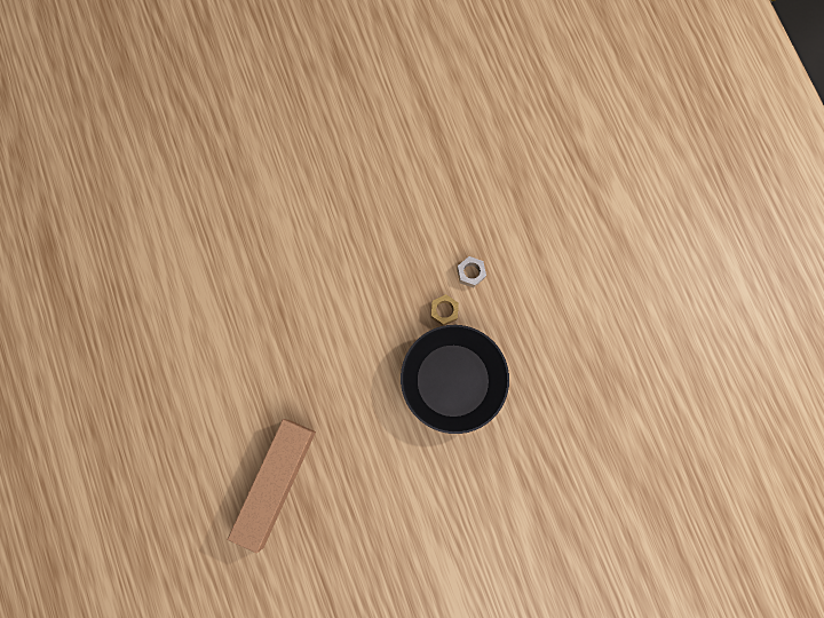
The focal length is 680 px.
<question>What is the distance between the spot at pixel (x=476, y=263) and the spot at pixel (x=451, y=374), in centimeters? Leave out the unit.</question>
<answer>11</answer>
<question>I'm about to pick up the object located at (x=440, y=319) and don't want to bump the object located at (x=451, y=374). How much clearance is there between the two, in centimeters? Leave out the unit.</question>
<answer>1</answer>
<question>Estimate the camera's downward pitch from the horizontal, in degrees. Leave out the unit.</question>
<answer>80</answer>
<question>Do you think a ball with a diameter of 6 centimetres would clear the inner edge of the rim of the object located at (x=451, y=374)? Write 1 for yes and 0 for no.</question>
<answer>1</answer>
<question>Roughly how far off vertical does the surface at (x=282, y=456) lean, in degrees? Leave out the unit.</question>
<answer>90</answer>
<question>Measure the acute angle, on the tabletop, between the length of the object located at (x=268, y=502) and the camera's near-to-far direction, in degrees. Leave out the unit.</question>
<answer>19</answer>
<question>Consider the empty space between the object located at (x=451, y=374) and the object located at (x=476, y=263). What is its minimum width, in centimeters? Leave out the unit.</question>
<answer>5</answer>
